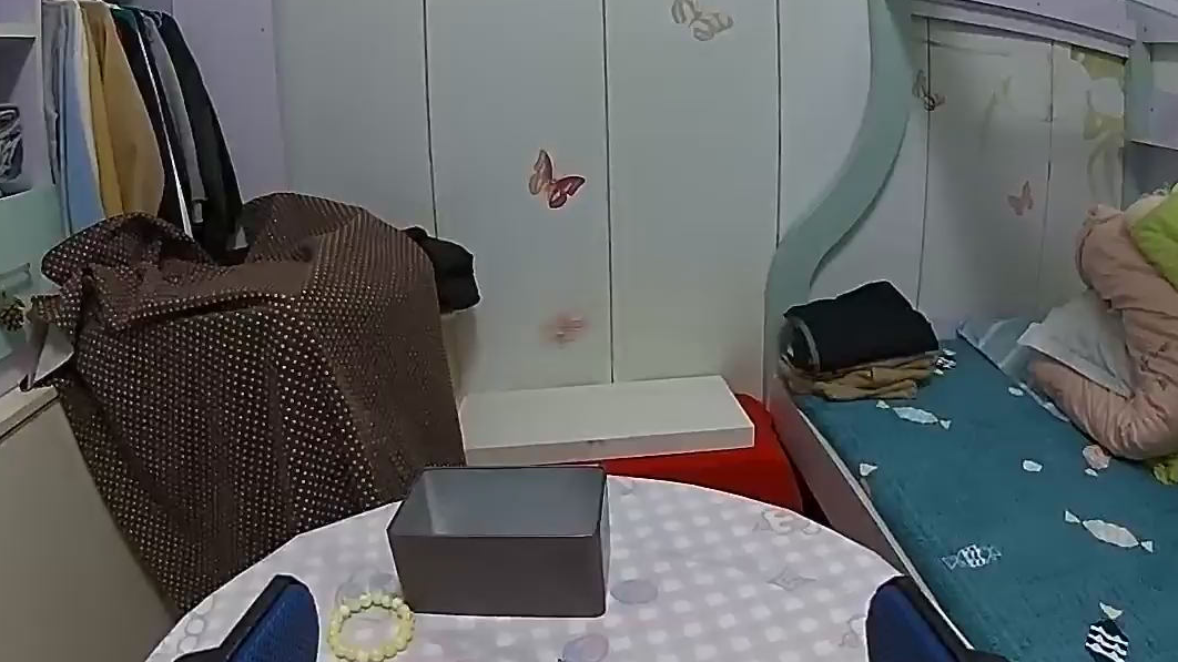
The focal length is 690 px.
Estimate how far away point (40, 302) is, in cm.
76.2
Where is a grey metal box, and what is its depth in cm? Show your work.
Pixel: (484, 541)
Endpoints: (389, 541), (608, 541)
Span in the image = 608 - 389 = 219 px
Physical span ≈ 14.5 cm
Distance from the camera = focal length × physical span / span in the image = 690 × 14.5 / 219 = 45.7 cm
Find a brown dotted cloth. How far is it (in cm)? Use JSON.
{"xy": [256, 401], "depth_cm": 82.4}
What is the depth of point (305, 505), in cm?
85.1
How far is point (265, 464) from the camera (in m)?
0.87
